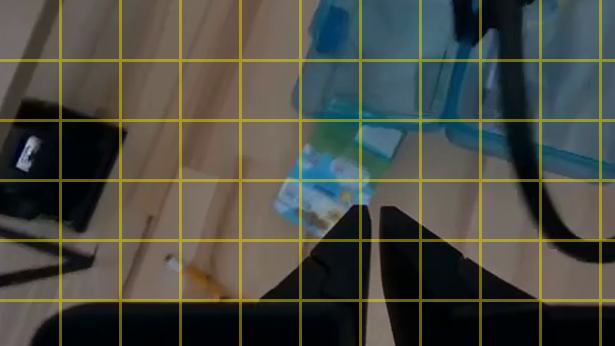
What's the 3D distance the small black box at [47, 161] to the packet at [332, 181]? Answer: 25.5 cm
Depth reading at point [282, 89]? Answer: 38.3 cm
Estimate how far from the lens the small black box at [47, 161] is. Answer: 37.4 cm
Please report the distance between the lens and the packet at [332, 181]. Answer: 34.0 cm
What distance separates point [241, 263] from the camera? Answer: 37.1 cm
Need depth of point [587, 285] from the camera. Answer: 33.6 cm
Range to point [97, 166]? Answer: 38.2 cm
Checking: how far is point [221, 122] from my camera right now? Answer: 38.6 cm
